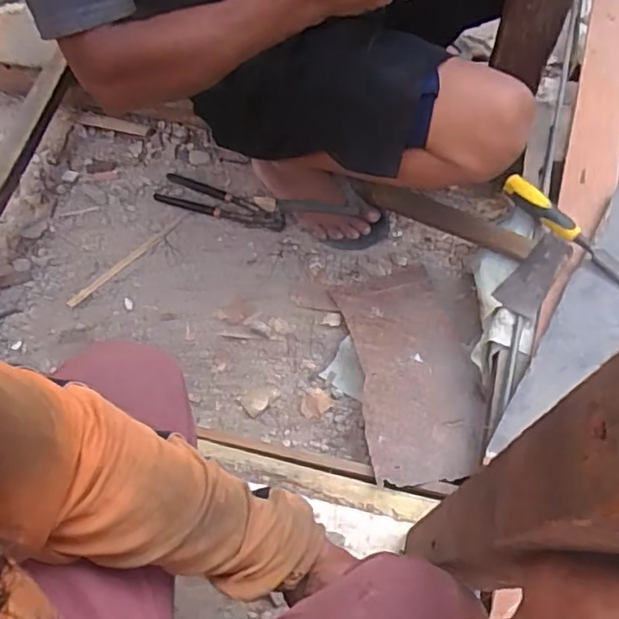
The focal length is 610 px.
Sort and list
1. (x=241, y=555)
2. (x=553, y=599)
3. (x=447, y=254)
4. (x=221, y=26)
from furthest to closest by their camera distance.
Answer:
(x=447, y=254), (x=221, y=26), (x=241, y=555), (x=553, y=599)

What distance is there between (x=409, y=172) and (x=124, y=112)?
1.819ft

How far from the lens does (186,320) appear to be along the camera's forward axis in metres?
0.933

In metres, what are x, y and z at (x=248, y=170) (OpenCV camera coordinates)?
(-0.102, -0.233, 1.026)

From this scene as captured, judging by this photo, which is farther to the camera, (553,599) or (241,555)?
(241,555)

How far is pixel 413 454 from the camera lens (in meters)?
0.777

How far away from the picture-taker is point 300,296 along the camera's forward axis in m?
0.945

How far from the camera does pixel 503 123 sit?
71.9 centimetres

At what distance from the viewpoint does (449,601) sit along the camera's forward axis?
1.259 feet

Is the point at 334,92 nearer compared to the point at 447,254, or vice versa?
the point at 334,92

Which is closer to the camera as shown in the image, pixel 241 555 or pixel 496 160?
pixel 241 555

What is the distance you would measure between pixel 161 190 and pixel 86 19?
41.5 cm

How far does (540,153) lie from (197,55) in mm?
514

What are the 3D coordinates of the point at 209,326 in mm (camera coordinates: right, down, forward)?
(-153, 26, 930)

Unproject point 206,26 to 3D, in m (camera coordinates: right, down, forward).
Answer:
(-0.102, -0.281, 0.608)

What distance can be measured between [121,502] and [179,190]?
2.233ft

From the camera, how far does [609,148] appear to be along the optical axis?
931 millimetres

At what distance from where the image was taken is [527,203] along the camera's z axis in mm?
831

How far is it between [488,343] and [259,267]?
37.3 centimetres

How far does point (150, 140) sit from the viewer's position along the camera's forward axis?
3.456 feet

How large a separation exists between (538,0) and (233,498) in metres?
0.679

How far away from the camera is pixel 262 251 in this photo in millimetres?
978

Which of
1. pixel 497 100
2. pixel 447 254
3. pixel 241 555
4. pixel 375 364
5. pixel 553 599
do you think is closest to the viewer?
pixel 553 599
